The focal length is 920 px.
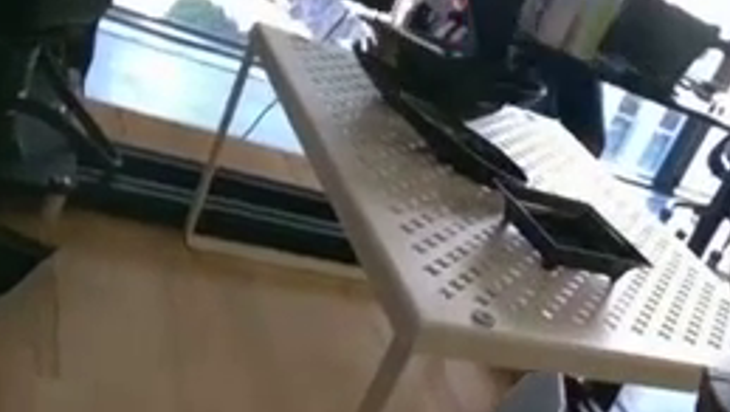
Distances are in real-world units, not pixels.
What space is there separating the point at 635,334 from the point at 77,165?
1.246 ft

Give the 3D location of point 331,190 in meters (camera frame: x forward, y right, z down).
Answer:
(0.406, -0.012, -0.006)

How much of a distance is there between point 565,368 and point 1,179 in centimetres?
38.4

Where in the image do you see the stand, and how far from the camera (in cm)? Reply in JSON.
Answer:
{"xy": [536, 292], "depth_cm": 37.3}

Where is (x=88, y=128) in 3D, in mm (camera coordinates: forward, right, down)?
(625, -168, -48)

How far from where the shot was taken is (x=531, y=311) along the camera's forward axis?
352 millimetres

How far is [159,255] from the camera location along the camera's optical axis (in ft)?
1.98

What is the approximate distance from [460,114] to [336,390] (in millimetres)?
174

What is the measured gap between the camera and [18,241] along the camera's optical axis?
531 millimetres

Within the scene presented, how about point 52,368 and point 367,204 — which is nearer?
point 367,204

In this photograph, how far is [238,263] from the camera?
627 mm

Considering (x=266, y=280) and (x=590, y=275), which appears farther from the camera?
(x=266, y=280)

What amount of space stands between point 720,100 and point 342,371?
2697mm

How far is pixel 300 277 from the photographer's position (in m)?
0.65

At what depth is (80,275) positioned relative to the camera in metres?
0.55

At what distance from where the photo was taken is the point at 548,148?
0.60m

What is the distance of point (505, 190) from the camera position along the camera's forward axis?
442 mm

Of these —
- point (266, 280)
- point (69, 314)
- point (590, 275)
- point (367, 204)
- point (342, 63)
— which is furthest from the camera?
point (266, 280)
